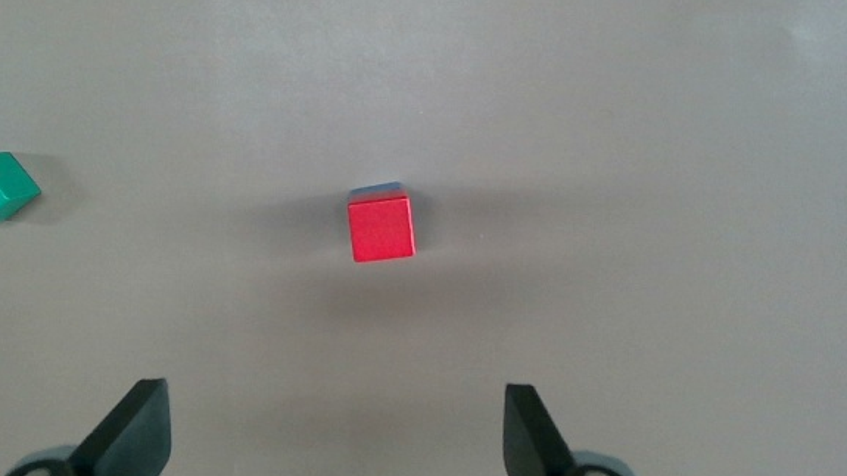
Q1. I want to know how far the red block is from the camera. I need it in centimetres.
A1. approx. 45.3 cm

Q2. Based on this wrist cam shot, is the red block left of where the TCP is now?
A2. no

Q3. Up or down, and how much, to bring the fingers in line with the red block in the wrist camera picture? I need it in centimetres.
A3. 0.7 cm up

